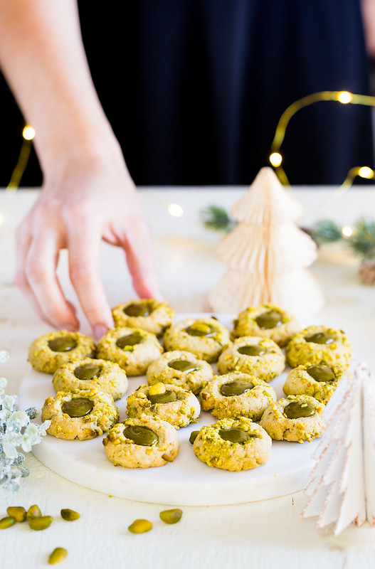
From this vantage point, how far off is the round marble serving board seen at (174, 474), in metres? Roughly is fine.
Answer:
0.62 m
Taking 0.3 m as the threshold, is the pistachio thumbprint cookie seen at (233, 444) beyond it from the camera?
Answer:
yep
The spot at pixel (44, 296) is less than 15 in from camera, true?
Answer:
nope
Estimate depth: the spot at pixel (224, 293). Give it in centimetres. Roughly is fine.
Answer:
87 cm
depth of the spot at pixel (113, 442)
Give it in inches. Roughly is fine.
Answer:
25 in
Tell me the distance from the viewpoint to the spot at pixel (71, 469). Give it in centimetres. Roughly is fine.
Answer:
63 cm
